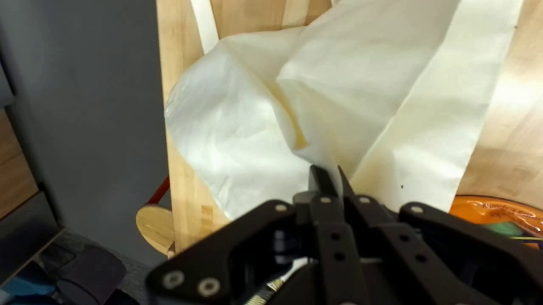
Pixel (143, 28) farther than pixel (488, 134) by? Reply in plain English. 129 cm behind.
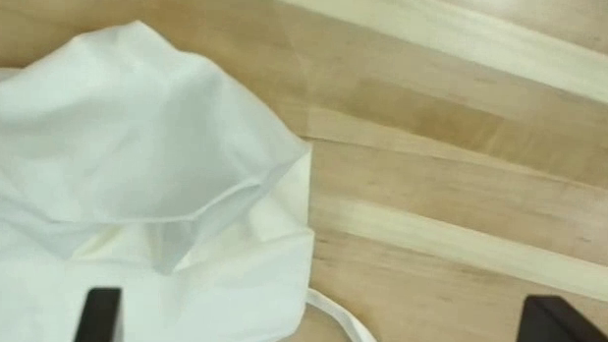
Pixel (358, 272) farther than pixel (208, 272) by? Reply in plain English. 8 cm behind.
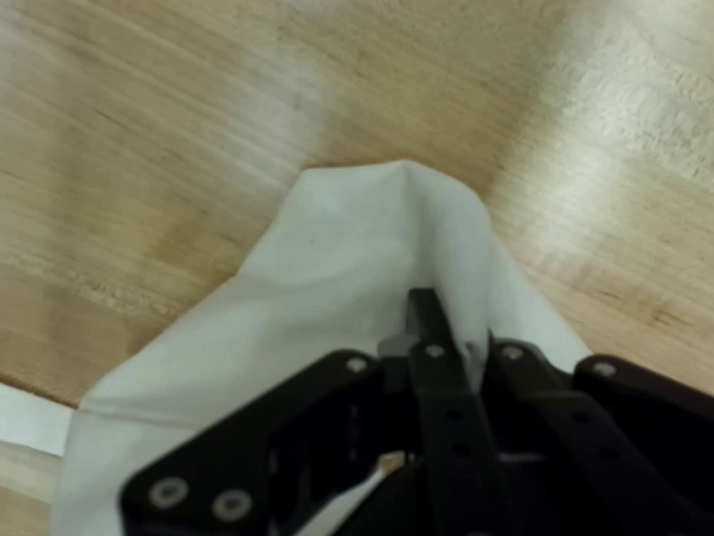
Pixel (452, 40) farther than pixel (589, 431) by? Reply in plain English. 7 cm behind.
